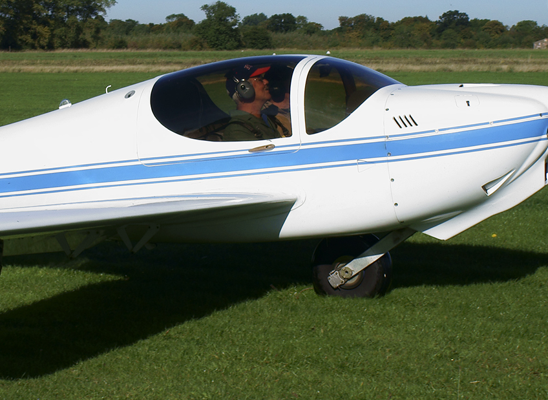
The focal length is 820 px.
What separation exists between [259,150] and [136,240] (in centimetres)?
125

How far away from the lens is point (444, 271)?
8.25m

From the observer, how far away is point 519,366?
19.0ft

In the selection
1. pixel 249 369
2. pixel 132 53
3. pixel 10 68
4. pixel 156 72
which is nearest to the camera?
pixel 249 369

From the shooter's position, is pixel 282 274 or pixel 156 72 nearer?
pixel 282 274

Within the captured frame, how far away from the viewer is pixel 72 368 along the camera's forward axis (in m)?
5.62

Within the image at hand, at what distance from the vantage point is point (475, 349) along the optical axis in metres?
6.05

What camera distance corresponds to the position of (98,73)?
156 ft

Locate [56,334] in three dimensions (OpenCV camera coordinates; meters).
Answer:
(-1.71, 1.06, 6.33)

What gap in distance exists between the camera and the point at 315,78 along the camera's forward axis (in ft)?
21.4

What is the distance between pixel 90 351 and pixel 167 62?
50.2 metres

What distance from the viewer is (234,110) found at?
21.5ft

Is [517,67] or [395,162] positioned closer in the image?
[395,162]

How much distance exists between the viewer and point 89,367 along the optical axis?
5640mm

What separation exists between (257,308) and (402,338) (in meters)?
1.29

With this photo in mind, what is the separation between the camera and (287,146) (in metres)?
6.41

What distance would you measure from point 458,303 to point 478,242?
2651 mm

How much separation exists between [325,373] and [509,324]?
1755 millimetres

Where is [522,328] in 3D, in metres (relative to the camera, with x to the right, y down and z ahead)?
(1.84, 0.96, 6.50)

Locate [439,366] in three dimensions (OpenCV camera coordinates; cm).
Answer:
(110, 112, 575)

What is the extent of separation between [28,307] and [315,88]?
3.14m

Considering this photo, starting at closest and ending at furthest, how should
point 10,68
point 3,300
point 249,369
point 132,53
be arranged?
point 249,369 < point 3,300 < point 10,68 < point 132,53
